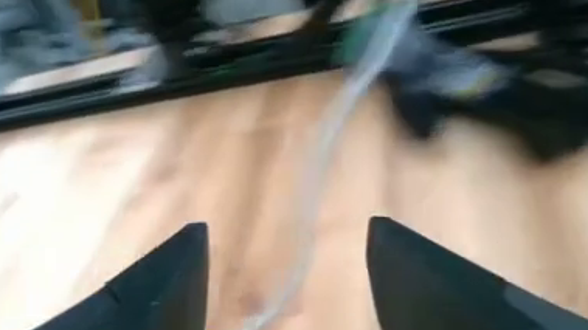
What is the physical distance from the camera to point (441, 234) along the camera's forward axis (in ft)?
1.002

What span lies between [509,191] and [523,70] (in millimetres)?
122

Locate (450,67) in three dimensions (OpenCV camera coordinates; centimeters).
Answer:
(12.4, -7.8, 41.3)

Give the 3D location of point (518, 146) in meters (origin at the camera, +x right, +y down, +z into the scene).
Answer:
(0.148, -0.013, 0.346)

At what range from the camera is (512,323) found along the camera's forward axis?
0.211 feet

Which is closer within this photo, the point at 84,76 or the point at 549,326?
the point at 549,326

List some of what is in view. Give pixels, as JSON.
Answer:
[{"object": "blurred cord", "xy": [329, 152]}]

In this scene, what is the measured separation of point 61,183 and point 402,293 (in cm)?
46.4

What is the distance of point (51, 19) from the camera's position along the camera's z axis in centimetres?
191.1

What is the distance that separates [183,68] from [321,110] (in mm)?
185

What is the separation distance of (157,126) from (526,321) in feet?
1.605

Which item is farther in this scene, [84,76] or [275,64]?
[84,76]

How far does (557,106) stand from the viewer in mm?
348

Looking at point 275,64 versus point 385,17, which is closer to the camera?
point 385,17

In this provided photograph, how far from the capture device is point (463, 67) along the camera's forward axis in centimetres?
40.8

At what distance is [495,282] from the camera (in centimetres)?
7.7

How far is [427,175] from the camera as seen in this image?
34.9 centimetres

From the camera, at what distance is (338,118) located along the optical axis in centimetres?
43.5
